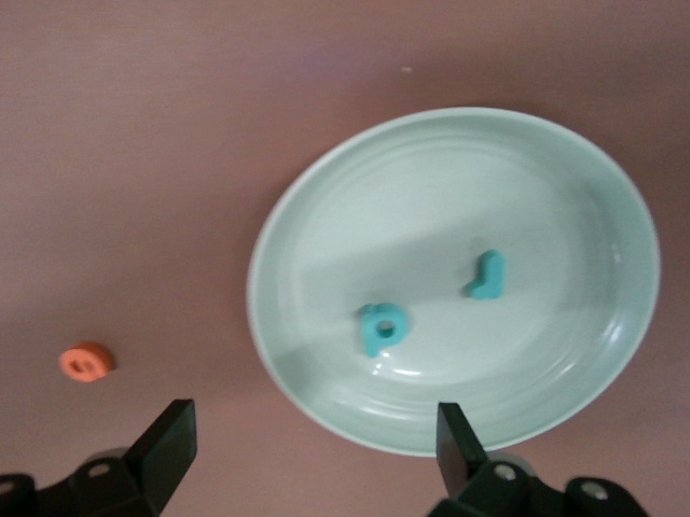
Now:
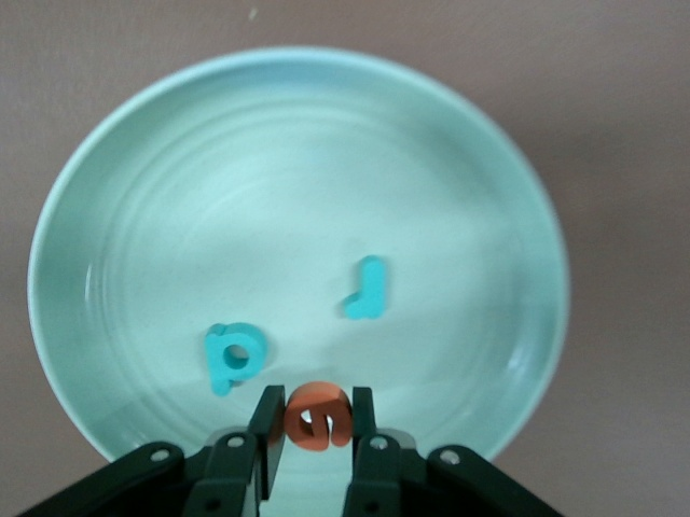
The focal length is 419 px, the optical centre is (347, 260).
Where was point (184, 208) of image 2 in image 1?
[349, 220]
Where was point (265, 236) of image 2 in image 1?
[409, 238]
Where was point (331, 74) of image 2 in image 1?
[474, 121]
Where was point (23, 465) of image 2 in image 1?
[221, 405]
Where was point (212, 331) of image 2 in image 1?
[367, 310]
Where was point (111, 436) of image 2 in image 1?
[297, 386]
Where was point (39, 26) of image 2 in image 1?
[248, 94]
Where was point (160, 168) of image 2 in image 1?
[334, 192]
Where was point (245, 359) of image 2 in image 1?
[390, 330]
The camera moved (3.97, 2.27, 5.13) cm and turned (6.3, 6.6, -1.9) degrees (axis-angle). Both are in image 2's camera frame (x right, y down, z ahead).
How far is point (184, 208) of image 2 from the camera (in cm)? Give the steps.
Same point in image 1: (349, 220)
Lens distortion: small
Without the rotation = (349, 220) rotated by (-6.3, -6.6, 1.9) degrees = (301, 265)
Parallax in x = 301 − 184 = 117 px
Pixels from centre = 301 − 347 = -46 px
Depth = (focal length × move right − pixels from centre × move ahead) ÷ parallax = (419 × 3.97 − (-46) × 5.13) ÷ 117 = (1663.43 − (-235.98)) ÷ 117 = 1899.41 ÷ 117 = 16.2 cm
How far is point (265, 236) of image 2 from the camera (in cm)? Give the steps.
Same point in image 1: (409, 238)
Lens distortion: small
Without the rotation = (409, 238) rotated by (-6.3, -6.6, 1.9) degrees = (360, 285)
Parallax in x = 360 − 265 = 95 px
Pixels from centre = 360 − 347 = 13 px
Depth = (focal length × move right − pixels from centre × move ahead) ÷ parallax = (419 × 3.97 − 13 × 5.13) ÷ 95 = (1663.43 − 66.69) ÷ 95 = 1596.74 ÷ 95 = 16.8 cm
